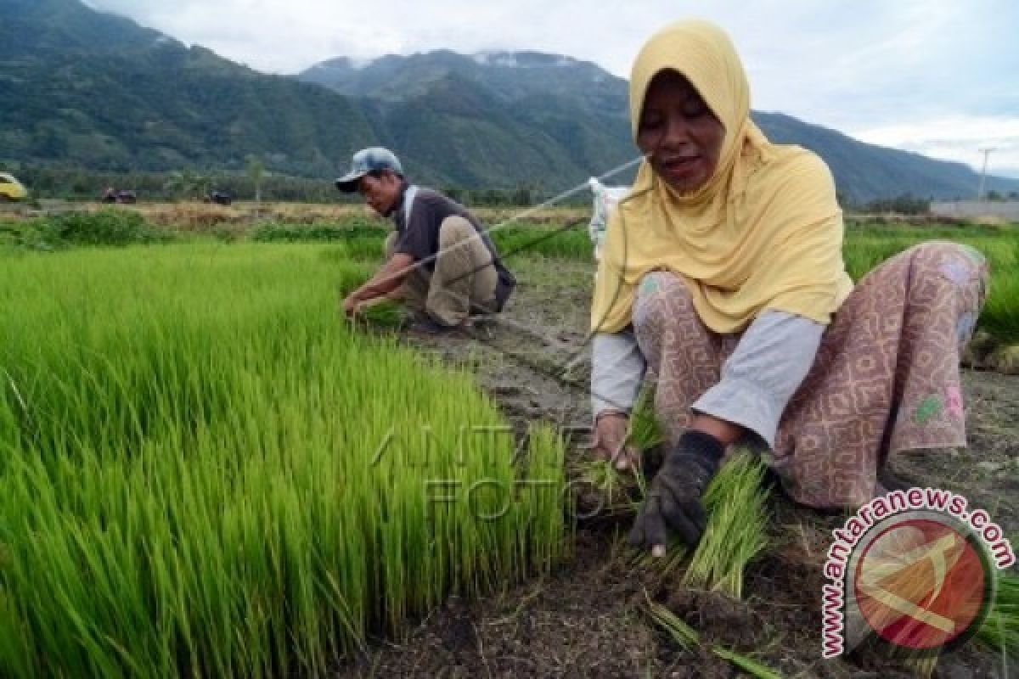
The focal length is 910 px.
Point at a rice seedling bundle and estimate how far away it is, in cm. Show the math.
Pixel: (730, 525)
Edges: (714, 588), (750, 452)
Apparent span = sqrt((750 - 714)**2 + (588 - 452)**2) = 141 px
True span ~ 23.3 cm
Distance from the camera = focal length * true span / apparent span = 910 * 23.3 / 141 = 150.4 cm
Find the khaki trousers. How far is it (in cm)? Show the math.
Pixel: (452, 276)
Edges: (429, 315), (475, 231)
Apparent span = sqrt((475 - 429)**2 + (315 - 231)**2) = 96 px
True span ~ 35.8 cm
Distance from the camera = focal length * true span / apparent span = 910 * 35.8 / 96 = 339.4 cm
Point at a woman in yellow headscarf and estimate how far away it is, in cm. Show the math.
Pixel: (762, 302)
Edges: (636, 62), (860, 502)
Apparent span = sqrt((860 - 636)**2 + (502 - 62)**2) = 494 px
True span ~ 91.2 cm
Distance from the camera = focal length * true span / apparent span = 910 * 91.2 / 494 = 168.0 cm
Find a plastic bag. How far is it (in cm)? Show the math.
Pixel: (602, 210)
Edges: (595, 260), (607, 187)
Apparent span = sqrt((607 - 595)**2 + (260 - 187)**2) = 74 px
True span ~ 39.6 cm
Distance from the camera = focal length * true span / apparent span = 910 * 39.6 / 74 = 487.0 cm
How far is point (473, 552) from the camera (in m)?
1.496
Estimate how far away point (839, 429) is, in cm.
167.2
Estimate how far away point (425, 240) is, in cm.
321.1
